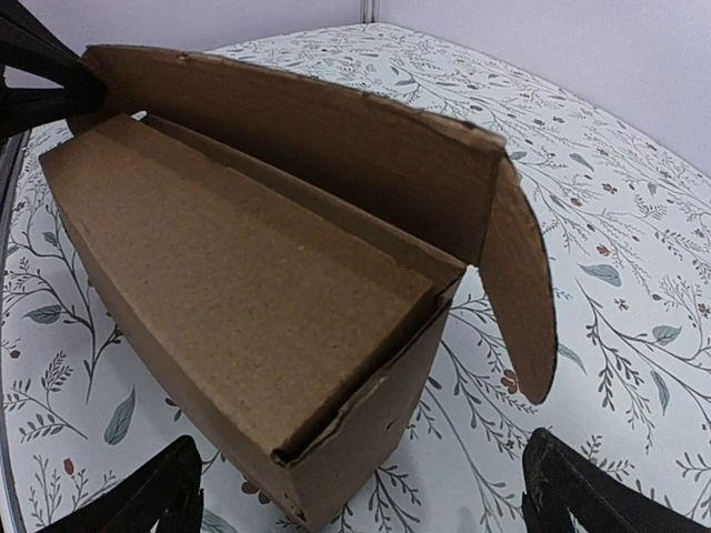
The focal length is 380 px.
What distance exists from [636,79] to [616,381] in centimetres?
45.9

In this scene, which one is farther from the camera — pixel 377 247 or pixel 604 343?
pixel 604 343

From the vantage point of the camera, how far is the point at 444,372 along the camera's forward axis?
0.559 feet

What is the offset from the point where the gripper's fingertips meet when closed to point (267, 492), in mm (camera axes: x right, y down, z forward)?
(-32, 25, 17)

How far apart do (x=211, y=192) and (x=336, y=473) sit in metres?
0.081

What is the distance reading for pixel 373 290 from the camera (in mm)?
77

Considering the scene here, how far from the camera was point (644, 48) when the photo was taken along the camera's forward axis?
1.145ft

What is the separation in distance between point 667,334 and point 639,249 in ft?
0.263

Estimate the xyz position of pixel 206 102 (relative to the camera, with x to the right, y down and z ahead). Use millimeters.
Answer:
(-46, -50, 103)

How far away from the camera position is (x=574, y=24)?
41.7 centimetres

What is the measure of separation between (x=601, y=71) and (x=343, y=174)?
1.811ft

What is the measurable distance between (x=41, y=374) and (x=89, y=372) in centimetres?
3.5

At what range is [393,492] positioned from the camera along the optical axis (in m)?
0.132

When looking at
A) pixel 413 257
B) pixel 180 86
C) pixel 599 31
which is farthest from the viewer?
pixel 599 31

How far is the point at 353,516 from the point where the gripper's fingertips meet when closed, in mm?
55

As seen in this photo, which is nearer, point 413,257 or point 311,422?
point 311,422

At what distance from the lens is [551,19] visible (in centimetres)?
44.2

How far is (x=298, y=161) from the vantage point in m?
0.099

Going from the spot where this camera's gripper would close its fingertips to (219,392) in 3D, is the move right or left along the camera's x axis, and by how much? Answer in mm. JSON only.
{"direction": "left", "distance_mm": 25}

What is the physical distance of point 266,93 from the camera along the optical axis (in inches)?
3.19

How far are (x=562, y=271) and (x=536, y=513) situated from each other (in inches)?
6.77

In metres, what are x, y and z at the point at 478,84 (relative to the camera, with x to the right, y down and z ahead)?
(0.159, -0.235, 0.443)

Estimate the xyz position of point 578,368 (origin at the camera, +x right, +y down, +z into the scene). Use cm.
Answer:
(11.6, 5.4, 17.0)

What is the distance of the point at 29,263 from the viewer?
0.206 metres

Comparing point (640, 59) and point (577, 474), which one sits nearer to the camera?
point (577, 474)

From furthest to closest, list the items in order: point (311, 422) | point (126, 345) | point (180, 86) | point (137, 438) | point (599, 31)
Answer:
point (599, 31) → point (126, 345) → point (137, 438) → point (180, 86) → point (311, 422)

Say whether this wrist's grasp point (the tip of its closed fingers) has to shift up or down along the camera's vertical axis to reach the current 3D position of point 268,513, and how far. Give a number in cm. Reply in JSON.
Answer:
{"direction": "down", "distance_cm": 4.5}
